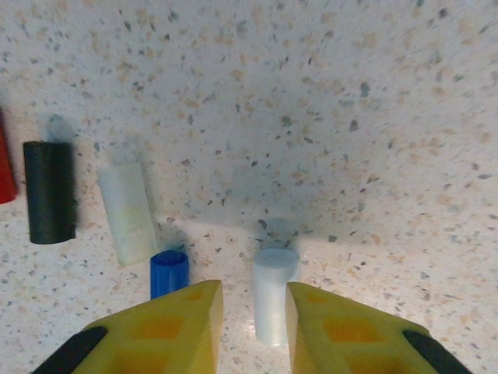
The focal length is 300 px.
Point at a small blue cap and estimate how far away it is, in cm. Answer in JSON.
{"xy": [169, 273], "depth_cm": 10.9}
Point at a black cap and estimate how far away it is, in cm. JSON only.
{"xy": [49, 192], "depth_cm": 11.1}
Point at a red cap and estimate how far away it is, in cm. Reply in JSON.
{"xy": [5, 176], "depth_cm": 11.8}
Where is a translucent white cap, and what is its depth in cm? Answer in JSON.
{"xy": [127, 215], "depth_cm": 11.3}
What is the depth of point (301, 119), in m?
0.102
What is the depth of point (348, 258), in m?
0.110
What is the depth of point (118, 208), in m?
0.111
